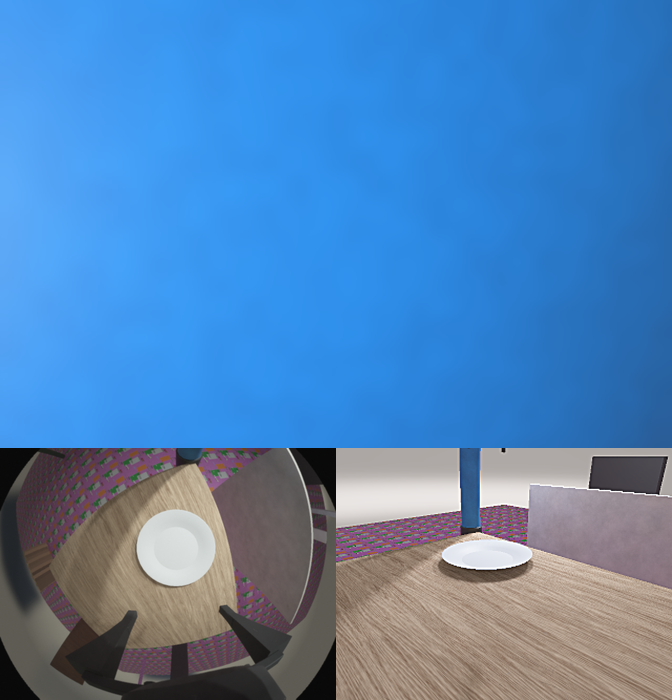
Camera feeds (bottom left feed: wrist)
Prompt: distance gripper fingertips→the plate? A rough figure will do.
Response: 0.29m

